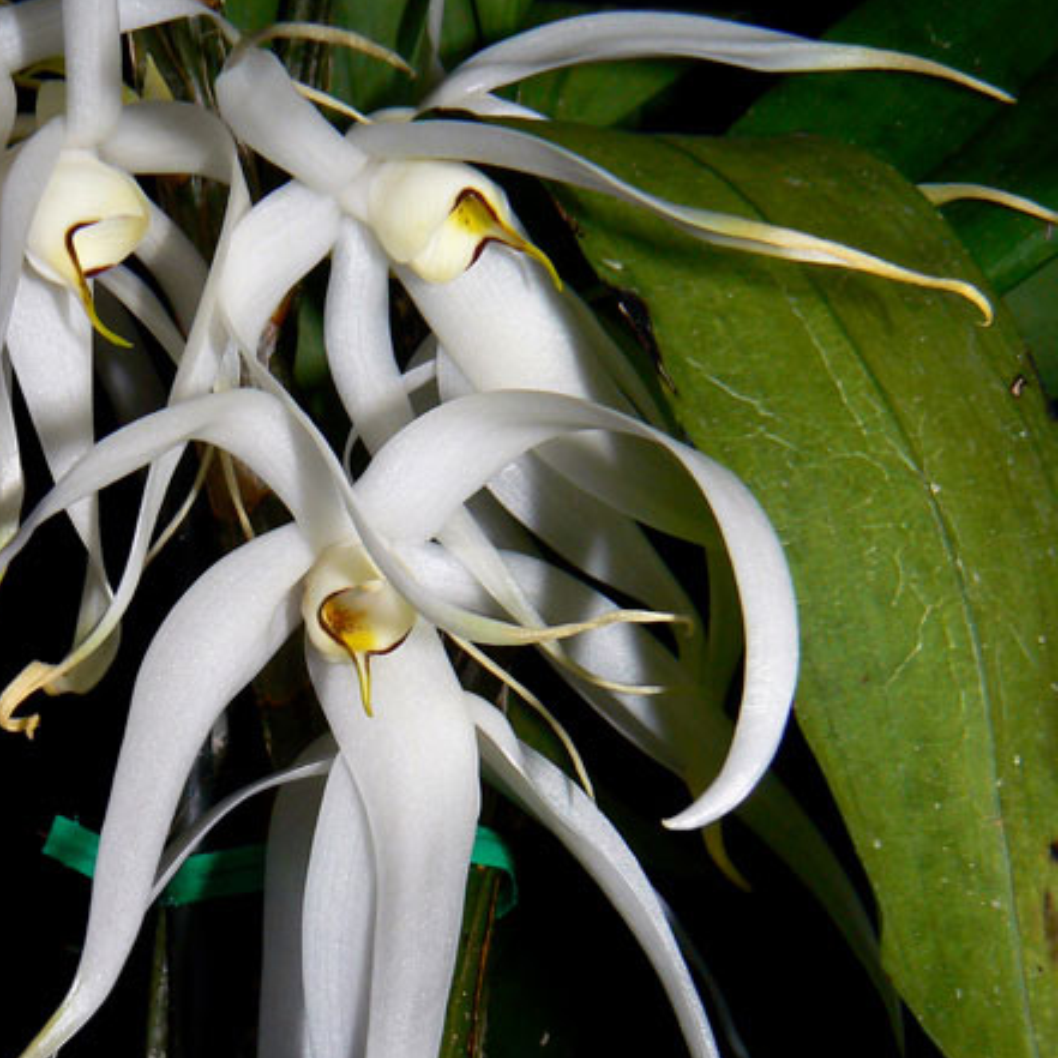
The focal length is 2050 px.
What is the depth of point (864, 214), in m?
0.18
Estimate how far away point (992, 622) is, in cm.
17.3
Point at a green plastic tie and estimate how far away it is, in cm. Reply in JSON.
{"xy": [241, 862], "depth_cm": 21.5}
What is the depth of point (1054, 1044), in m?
0.17
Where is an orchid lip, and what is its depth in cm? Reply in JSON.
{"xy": [353, 612], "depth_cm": 18.6}
